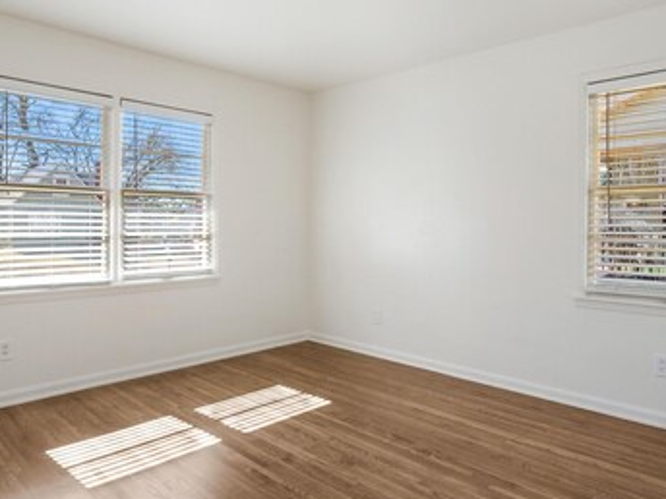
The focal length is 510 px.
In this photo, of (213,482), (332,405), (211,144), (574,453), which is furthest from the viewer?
(211,144)

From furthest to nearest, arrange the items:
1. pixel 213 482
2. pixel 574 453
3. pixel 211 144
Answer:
1. pixel 211 144
2. pixel 574 453
3. pixel 213 482

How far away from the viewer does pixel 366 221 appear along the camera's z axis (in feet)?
16.2

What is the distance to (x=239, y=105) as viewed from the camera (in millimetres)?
4718

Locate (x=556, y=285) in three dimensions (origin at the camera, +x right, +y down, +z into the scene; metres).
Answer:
(1.58, 0.24, 3.75)

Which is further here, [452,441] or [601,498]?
[452,441]

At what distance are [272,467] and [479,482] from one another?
102 centimetres

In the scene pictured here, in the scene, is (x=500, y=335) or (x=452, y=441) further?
(x=500, y=335)

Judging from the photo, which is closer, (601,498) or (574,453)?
(601,498)

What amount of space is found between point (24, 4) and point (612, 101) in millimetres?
3920

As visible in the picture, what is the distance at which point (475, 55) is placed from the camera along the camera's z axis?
410 centimetres

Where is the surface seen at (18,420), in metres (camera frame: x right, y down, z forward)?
(-1.97, 1.06, 3.11)

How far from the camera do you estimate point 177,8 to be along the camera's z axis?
10.4 feet

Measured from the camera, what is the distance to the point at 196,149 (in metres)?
4.46

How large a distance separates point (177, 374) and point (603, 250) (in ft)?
10.9

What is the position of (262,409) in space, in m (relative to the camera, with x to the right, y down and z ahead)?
(-0.48, 1.06, 3.43)

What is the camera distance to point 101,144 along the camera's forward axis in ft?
12.4

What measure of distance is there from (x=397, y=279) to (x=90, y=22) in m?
3.21

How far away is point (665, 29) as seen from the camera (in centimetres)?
326

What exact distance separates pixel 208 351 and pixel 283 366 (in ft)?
2.35

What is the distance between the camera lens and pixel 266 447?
286 centimetres

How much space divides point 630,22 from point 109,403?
14.1ft

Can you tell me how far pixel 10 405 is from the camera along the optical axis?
10.9 feet
